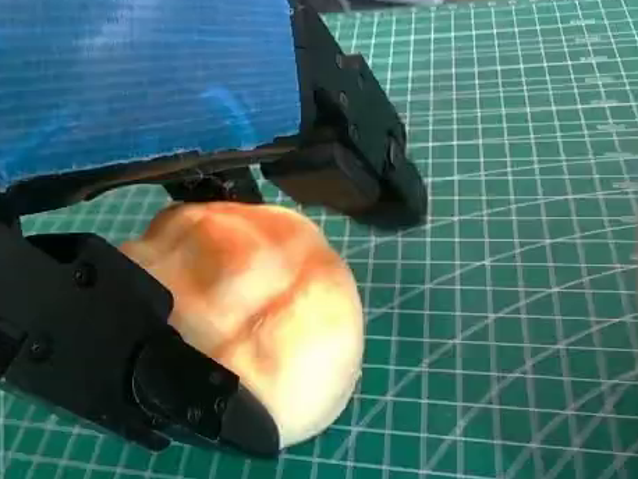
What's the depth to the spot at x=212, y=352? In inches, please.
5.0 in.
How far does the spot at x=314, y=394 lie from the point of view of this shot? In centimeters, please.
13.2 cm.
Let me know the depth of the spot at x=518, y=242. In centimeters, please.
18.5 cm.
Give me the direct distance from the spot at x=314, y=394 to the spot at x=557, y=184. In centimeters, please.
12.2 cm.
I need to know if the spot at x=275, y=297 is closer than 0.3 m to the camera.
Yes.
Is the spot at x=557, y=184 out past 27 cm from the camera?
No.
